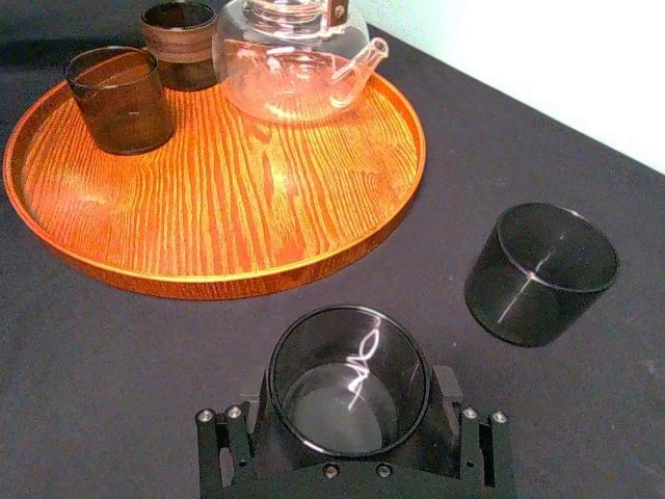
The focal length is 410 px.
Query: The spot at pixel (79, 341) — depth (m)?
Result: 0.226 meters.
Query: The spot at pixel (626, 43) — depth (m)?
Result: 0.346 meters.
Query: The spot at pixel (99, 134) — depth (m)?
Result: 0.311 meters.
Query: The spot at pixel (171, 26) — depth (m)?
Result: 0.397 meters.
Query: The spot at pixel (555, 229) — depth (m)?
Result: 0.251 meters.
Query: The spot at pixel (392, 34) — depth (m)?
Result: 0.511 meters.
